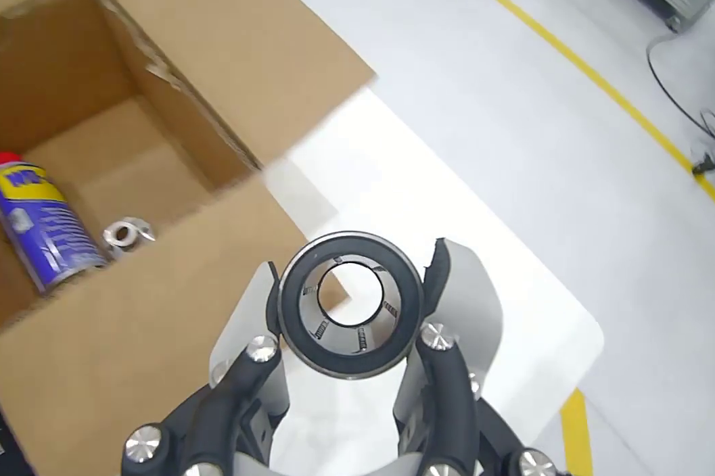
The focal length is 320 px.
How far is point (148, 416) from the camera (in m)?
0.193
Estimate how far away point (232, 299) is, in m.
0.219
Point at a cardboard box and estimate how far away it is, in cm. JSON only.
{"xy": [155, 143], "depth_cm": 41.2}
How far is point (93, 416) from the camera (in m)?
0.187
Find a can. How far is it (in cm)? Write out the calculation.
Pixel: (49, 237)
Edges: (8, 235), (65, 200)
Apparent span = √((65 - 8)² + (235 - 200)²) = 67 px
True span ≈ 6.1 cm
Depth = focal length · true span / apparent span = 320 · 6.1 / 67 = 29.1 cm
